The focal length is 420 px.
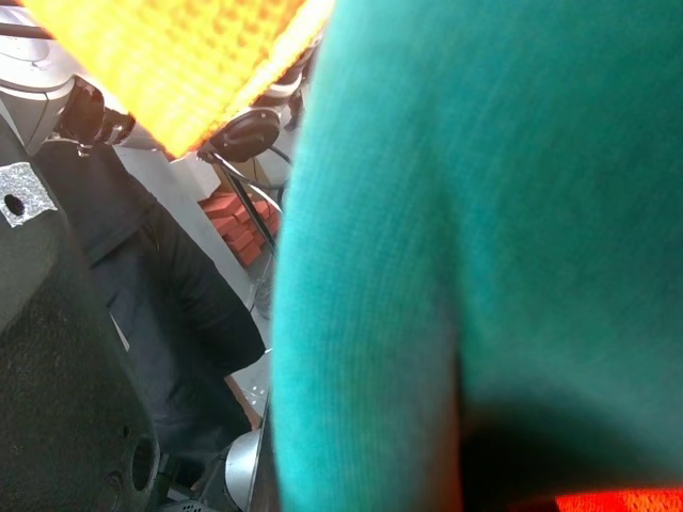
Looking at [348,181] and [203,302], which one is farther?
[203,302]

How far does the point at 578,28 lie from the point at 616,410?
1.91 inches

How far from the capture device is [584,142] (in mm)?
46

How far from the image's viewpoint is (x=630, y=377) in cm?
5.4

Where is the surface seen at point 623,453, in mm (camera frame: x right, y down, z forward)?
(42, 29, 60)

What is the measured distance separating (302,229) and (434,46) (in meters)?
0.025

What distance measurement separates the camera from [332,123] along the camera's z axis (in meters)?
0.049

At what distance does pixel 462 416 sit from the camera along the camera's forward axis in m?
0.061

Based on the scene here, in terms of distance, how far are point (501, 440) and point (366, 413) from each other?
1.02 inches

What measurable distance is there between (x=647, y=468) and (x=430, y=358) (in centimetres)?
3.8

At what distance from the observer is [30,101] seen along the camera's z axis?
0.232m

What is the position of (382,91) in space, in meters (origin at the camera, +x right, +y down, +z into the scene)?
(0.005, -0.018, 0.047)

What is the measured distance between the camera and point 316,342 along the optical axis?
52 millimetres

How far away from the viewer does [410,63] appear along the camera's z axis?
46mm

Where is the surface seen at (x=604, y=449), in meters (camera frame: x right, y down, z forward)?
(0.039, 0.028, 0.061)

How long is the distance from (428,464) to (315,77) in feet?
0.166

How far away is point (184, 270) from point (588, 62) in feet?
2.670

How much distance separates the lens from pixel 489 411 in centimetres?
6.1

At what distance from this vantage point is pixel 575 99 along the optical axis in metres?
0.045

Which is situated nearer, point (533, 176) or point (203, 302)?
point (533, 176)
